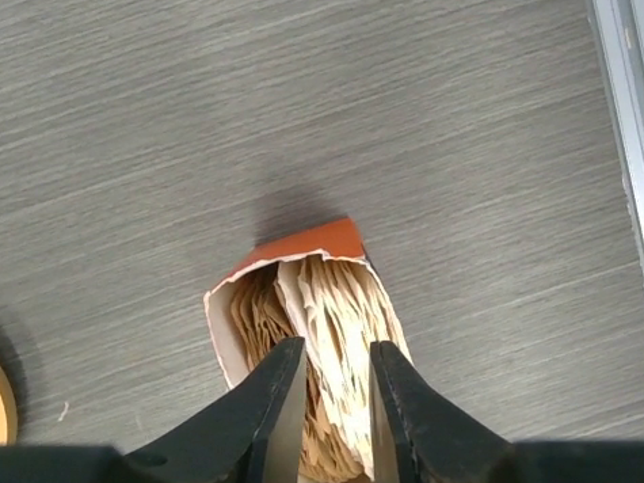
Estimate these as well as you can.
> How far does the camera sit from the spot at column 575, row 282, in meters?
0.32
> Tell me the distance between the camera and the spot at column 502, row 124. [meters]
0.31
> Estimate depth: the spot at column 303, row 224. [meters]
0.31
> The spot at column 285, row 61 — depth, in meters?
0.31
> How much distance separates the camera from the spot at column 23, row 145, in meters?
0.31
